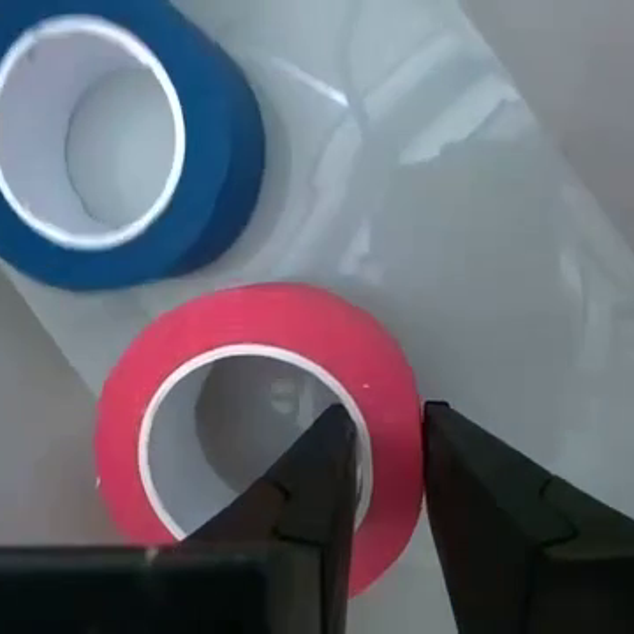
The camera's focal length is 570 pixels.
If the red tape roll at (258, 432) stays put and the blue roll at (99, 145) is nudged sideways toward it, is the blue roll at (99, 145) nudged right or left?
right

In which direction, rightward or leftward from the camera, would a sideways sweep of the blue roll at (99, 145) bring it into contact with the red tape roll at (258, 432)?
rightward

